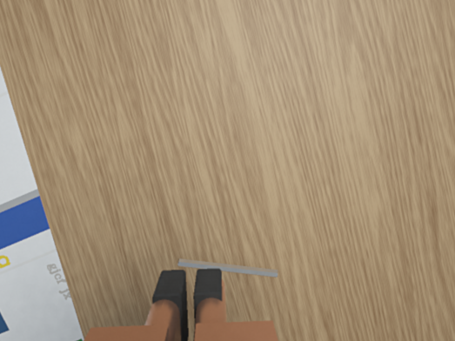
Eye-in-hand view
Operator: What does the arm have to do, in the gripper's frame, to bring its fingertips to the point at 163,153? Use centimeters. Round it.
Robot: 3 centimeters to the left / 3 centimeters up / 13 centimeters forward.
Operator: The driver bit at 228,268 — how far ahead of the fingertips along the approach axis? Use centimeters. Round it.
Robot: 12 centimeters.
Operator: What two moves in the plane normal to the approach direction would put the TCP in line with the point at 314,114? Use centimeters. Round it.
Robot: 7 centimeters to the right / 6 centimeters up.
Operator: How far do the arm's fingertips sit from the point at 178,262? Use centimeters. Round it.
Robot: 12 centimeters.
